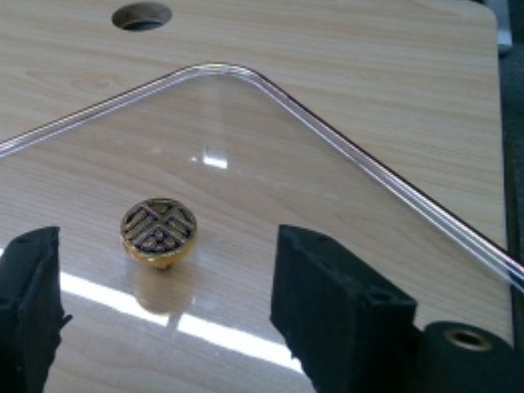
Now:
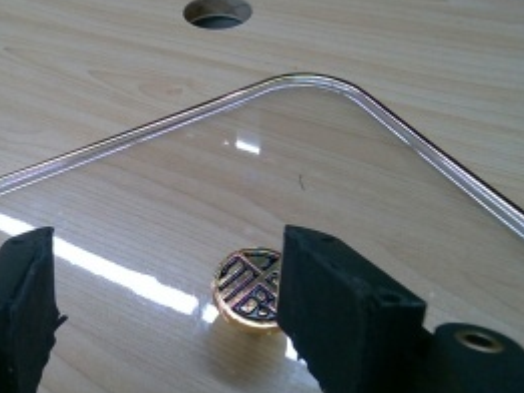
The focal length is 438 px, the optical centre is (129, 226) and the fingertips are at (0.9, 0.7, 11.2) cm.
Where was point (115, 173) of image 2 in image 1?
[48, 155]
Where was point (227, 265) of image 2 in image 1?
[133, 213]
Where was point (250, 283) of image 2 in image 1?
[150, 226]
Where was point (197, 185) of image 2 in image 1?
[119, 160]
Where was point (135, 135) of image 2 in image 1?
[65, 122]
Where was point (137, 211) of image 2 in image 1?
[67, 185]
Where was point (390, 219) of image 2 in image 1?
[279, 177]
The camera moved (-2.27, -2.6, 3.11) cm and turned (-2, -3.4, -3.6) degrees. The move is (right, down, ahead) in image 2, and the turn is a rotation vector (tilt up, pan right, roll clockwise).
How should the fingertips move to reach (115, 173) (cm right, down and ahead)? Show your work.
Match in image 1: (48, 155)
Lens distortion: small
Without the rotation = (48, 155) rotated by (2, 3.4, 3.6) degrees = (79, 136)
Shift in y = 136 - 173 = -37 px
Pixels from centre = 136 - 226 = -90 px
Depth = (focal length * move down - pixels from centre * move ahead) / shift = (438 * (-2.6) - (-90) * 3.11) / (-37) = (-1138.8 - (-279.9)) / (-37) = -858.9 / (-37) = 23.2 cm
Right of the camera = (x - centre x) * depth / focal length = (115 - 129) * 23.2 / 438 = -0.7 cm
Down from the camera = (y - centre y) * depth / focal length = (173 - 226) * 23.2 / 438 = -2.8 cm
From the fingertips = (right, down, depth) - fingertips = (-0.7, -2.8, 23.2) - (0.9, 0.7, 11.2) = (-1.6, -3.5, 12.0) cm
Between the fingers? no
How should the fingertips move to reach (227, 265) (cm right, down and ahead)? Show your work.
Match in image 1: (133, 213)
Lens distortion: small
Without the rotation = (133, 213) rotated by (2, 3.4, 3.6) degrees = (160, 199)
Shift in x = 160 - 227 = -67 px
Pixels from centre = 160 - 129 = 31 px
Depth = (focal length * move right - pixels from centre * move ahead) / shift = (438 * (-2.27) - 31 * 3.11) / (-67) = (-994.26 - 96.41) / (-67) = -1090.67 / (-67) = 16.3 cm
Right of the camera = (x - centre x) * depth / focal length = (227 - 129) * 16.3 / 438 = 3.6 cm
Down from the camera = (y - centre y) * depth / focal length = (265 - 226) * 16.3 / 438 = 1.5 cm
From the fingertips = (right, down, depth) - fingertips = (3.6, 1.5, 16.3) - (0.9, 0.7, 11.2) = (2.7, 0.8, 5.1) cm
Between the fingers? no
